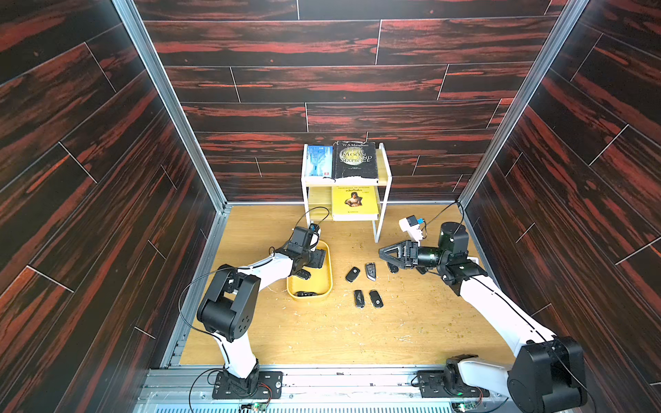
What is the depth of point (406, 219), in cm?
72.0
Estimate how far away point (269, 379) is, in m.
0.761
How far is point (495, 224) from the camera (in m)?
1.021
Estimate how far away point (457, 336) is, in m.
0.847
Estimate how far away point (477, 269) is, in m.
0.600
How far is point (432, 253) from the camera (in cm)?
67.2
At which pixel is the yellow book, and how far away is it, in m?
(349, 203), 0.966 m
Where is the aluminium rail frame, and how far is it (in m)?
(380, 387), 0.766 m
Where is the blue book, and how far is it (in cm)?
(321, 167), 86.3 cm
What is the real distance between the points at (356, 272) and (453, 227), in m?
0.437
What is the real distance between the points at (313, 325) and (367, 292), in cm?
22.9
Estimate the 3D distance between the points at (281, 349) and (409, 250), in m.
0.523
